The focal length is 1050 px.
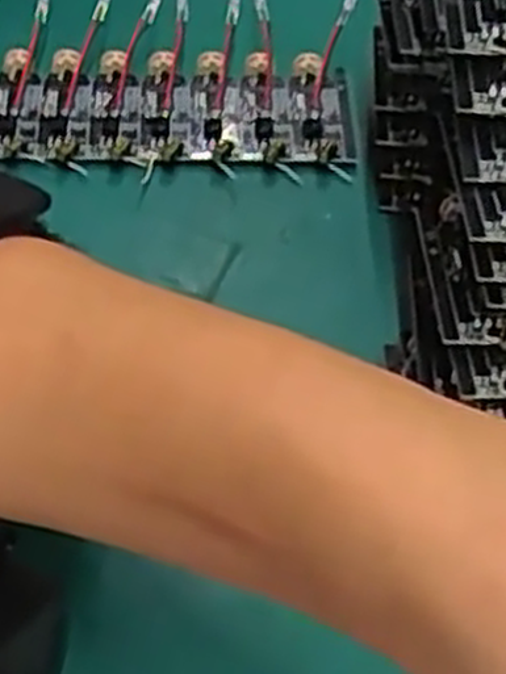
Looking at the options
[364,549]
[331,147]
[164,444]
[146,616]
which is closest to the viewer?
[364,549]

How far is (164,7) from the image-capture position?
343mm

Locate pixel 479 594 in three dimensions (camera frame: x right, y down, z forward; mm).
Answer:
(25, 29, 124)

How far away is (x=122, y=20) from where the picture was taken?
0.345 meters

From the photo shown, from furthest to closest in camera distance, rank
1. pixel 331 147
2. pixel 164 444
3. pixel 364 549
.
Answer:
pixel 331 147 → pixel 164 444 → pixel 364 549

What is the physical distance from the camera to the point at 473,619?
0.124 m

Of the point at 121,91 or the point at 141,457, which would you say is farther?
the point at 121,91

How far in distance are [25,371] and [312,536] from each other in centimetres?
5.9

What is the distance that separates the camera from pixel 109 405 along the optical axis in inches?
6.47

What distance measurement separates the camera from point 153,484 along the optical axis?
0.533 feet

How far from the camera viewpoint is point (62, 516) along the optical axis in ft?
0.602

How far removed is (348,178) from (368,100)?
37 millimetres

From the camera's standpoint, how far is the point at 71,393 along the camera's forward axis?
169mm

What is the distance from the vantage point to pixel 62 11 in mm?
344

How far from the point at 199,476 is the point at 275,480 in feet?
0.050

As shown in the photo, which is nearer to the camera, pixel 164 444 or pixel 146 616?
pixel 164 444

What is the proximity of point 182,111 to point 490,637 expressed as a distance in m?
0.237

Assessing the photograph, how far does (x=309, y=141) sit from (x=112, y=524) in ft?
0.584

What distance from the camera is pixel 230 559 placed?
0.164 meters

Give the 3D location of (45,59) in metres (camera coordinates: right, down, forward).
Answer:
(-0.068, -0.091, 0.336)

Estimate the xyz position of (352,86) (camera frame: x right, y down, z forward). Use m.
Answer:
(0.033, -0.082, 0.342)
